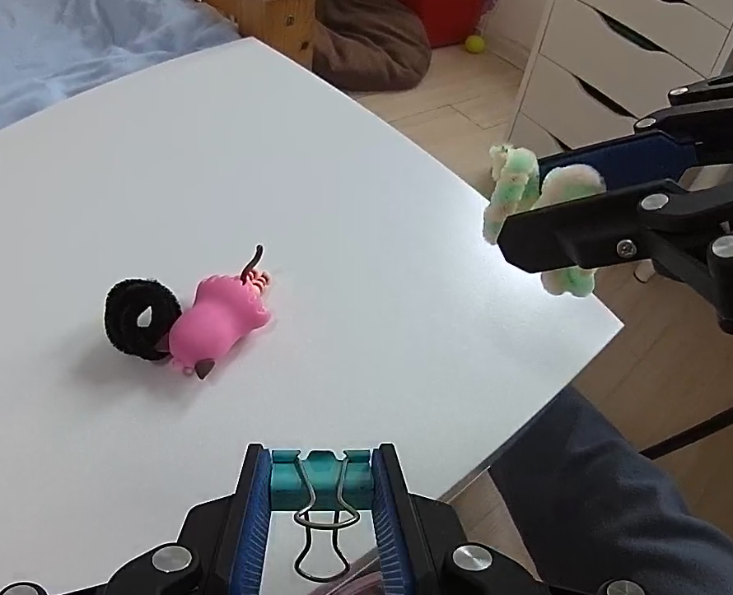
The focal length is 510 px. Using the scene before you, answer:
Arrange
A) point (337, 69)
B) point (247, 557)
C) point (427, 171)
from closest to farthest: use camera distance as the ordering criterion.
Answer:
point (247, 557)
point (427, 171)
point (337, 69)

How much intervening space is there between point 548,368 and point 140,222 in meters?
0.228

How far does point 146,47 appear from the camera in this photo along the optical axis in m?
0.458

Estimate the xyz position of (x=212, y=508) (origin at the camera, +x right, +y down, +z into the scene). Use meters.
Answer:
(-0.031, 0.043, 0.093)

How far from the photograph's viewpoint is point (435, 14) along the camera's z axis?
1.387 m

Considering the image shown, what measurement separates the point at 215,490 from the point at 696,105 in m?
0.220

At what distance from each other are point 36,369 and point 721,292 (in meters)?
0.252

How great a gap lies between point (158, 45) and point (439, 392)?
46.4cm

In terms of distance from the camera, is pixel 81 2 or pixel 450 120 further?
pixel 450 120

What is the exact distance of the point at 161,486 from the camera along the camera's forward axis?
0.578 ft

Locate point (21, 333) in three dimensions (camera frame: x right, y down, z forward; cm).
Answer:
(-16.8, 1.5, 20.7)

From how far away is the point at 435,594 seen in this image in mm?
71

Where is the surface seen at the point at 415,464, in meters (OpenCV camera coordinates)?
(0.021, 0.067, 0.198)

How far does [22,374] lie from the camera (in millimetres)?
194

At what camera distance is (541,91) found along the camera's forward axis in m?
0.944

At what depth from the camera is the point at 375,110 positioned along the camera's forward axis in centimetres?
124.1

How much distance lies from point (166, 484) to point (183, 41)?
461 mm

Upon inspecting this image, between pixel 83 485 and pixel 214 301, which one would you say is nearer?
pixel 83 485

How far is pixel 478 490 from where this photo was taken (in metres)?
0.670

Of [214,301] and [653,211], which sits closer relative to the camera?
[653,211]

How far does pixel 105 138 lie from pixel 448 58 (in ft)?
4.726

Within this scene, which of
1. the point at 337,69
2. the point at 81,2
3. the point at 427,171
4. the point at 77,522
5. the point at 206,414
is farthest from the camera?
the point at 337,69

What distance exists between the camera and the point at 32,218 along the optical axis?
0.253 metres
